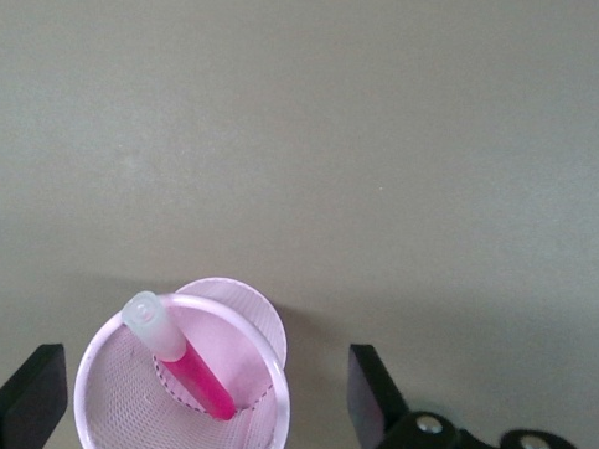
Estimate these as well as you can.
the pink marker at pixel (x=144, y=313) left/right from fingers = 2.6 cm to the left
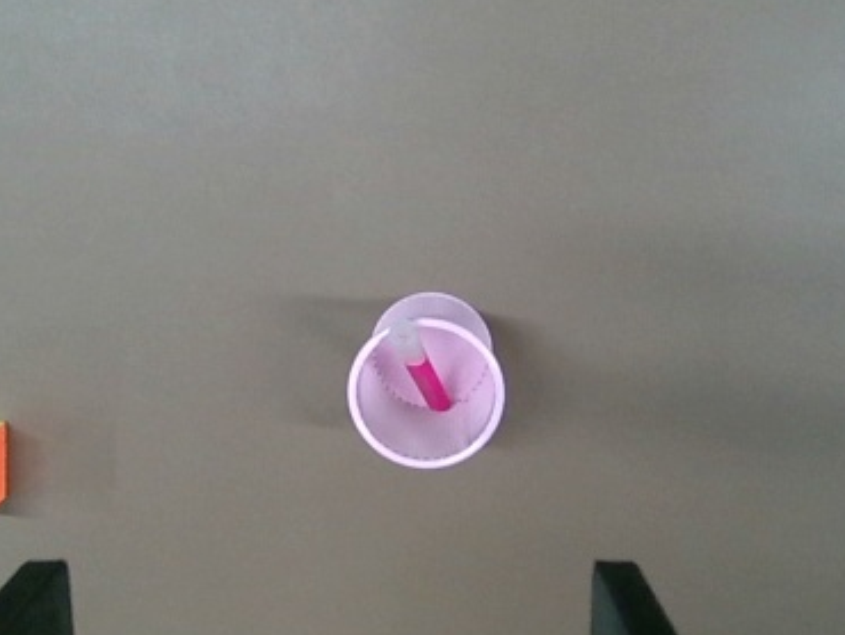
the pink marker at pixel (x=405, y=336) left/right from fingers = 2.0 cm to the right
